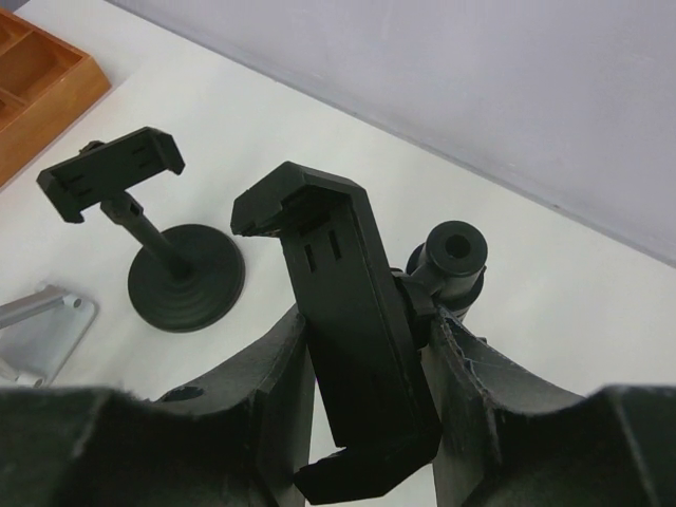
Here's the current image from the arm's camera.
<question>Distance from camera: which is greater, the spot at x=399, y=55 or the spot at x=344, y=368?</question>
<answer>the spot at x=399, y=55</answer>
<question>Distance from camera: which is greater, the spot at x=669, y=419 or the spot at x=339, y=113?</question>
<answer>the spot at x=339, y=113</answer>
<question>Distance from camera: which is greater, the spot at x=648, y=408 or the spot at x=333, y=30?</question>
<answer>the spot at x=333, y=30</answer>
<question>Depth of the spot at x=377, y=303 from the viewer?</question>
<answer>about 111 millimeters</answer>
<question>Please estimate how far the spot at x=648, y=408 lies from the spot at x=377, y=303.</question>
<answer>about 80 millimeters</answer>
